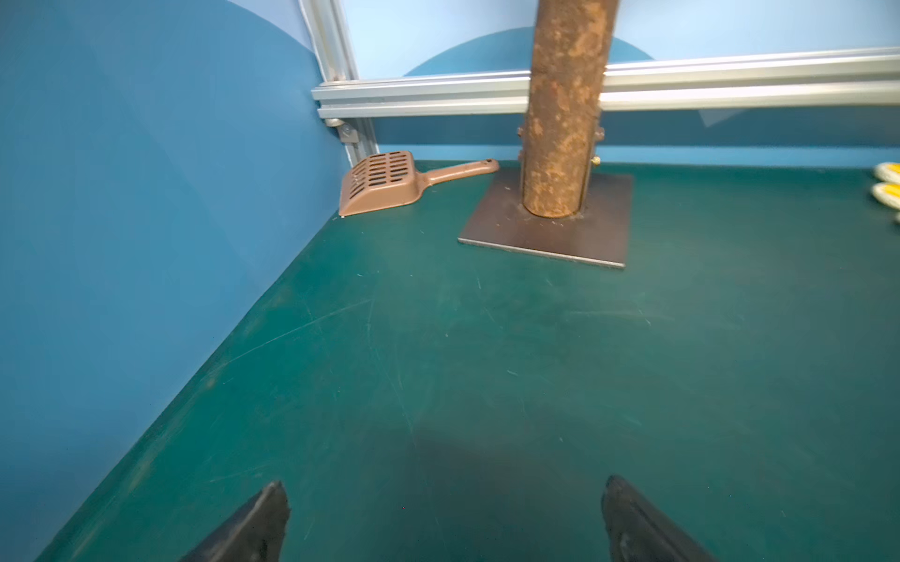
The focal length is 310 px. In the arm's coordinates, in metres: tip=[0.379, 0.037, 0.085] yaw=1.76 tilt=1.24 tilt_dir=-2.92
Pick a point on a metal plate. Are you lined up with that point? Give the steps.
Metal plate: at (603, 237)
Where the gripper would land if lowered vertically: (463, 527)
Gap right in the picture: about 0.128 m
Gap up in the picture: about 0.187 m
Picture right, in the arm's axes = (cos(yaw), sin(yaw)) = (cos(1.76), sin(1.76)) = (-0.188, 0.982)
Picture up, in the arm's axes = (-sin(yaw), cos(yaw)) = (-0.982, -0.188)
Move = gap right * picture right + gap up * picture up = 0.128 * (-0.188, 0.982) + 0.187 * (-0.982, -0.188) = (-0.208, 0.091) m
New position = tip + move = (0.379, 0.037) + (-0.208, 0.091) = (0.171, 0.128) m
Distance to move = sqrt((-0.208)^2 + 0.091^2) = 0.227 m
Lined up (within 0.02 m)? 0.227 >= 0.02, so no
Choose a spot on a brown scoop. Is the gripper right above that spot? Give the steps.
Brown scoop: at (385, 183)
Where the gripper would land if lowered vertically: (463, 527)
Gap right in the picture: about -0.073 m
Gap up in the picture: about 0.301 m
Picture right, in the arm's axes = (cos(yaw), sin(yaw)) = (cos(1.76), sin(1.76)) = (-0.188, 0.982)
Picture up, in the arm's axes = (-sin(yaw), cos(yaw)) = (-0.982, -0.188)
Move = gap right * picture right + gap up * picture up = -0.073 * (-0.188, 0.982) + 0.301 * (-0.982, -0.188) = (-0.282, -0.128) m
New position = tip + move = (0.379, 0.037) + (-0.282, -0.128) = (0.097, -0.091) m
Distance to move = sqrt((-0.282)^2 + (-0.128)^2) = 0.310 m
Lined up (within 0.02 m)? 0.310 >= 0.02, so no
